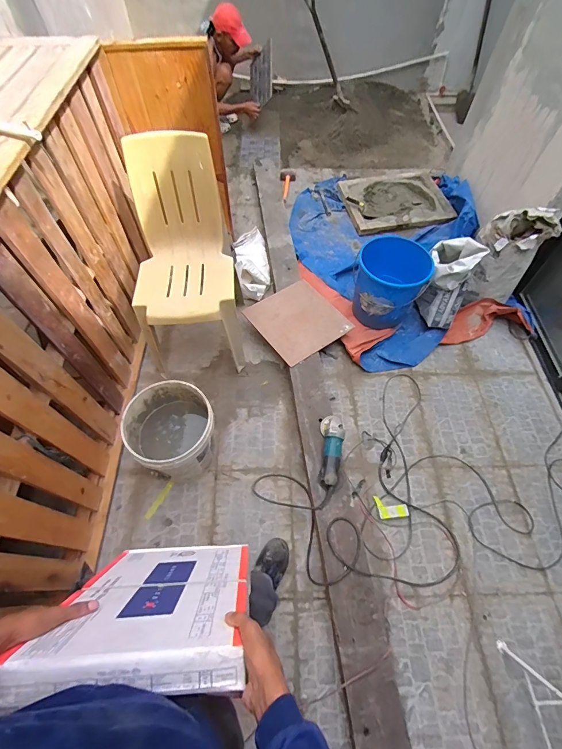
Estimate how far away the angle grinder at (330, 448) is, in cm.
136.0
